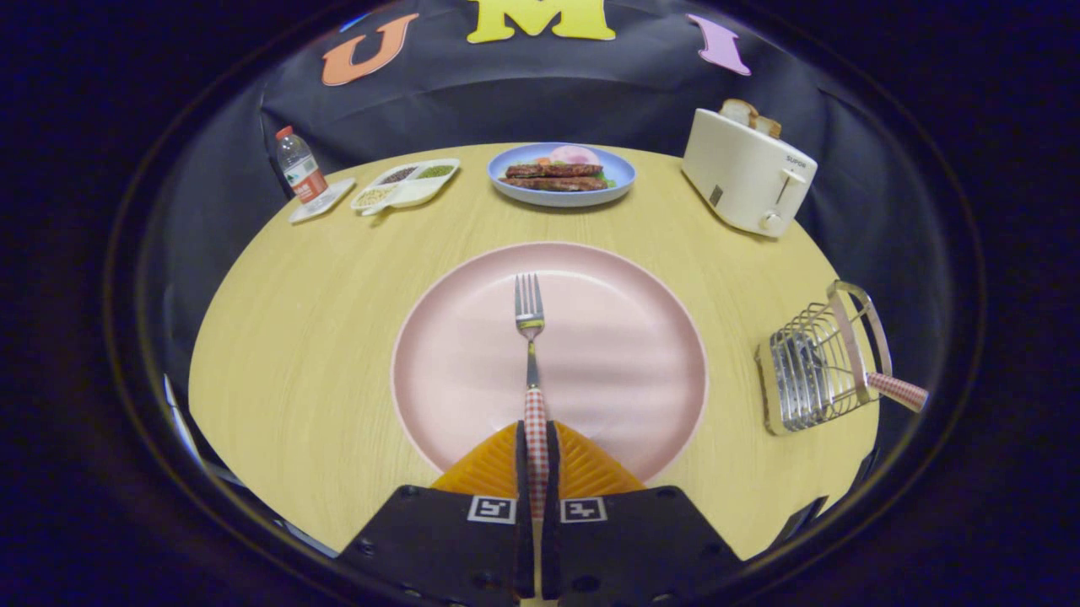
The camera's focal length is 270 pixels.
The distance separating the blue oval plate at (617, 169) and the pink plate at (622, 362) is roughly 34 centimetres.
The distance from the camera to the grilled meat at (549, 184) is 28 centimetres.
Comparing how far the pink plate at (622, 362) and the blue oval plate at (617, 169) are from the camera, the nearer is the pink plate.
